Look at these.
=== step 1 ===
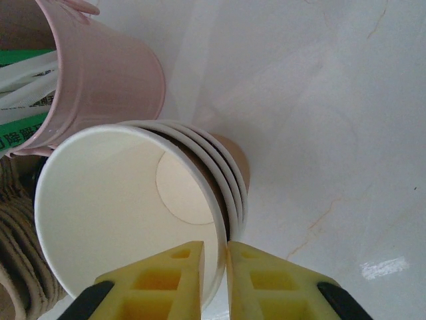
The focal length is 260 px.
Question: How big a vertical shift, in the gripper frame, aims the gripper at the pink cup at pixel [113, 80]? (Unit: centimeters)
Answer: Roughly 4.3 cm up.

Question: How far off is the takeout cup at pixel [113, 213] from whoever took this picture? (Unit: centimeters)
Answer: Around 15.0 cm.

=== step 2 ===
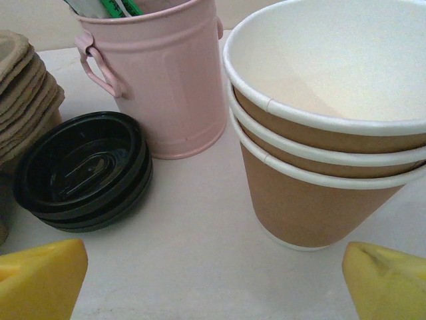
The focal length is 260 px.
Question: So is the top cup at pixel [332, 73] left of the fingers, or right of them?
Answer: Right, I think.

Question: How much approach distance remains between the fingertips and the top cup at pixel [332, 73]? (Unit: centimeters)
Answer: Still 7.1 cm.

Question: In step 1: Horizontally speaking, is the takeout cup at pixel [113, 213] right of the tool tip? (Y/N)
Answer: N

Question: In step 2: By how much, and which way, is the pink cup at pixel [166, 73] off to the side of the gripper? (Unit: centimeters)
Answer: Around 3.1 cm to the left.

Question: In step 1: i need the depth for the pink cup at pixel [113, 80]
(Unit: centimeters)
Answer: About 16.2 cm from the camera.

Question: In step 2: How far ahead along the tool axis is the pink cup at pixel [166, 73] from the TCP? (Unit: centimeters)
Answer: It's 10.3 cm.

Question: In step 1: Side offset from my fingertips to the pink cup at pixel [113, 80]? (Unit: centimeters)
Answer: 6.3 cm to the left, more or less.

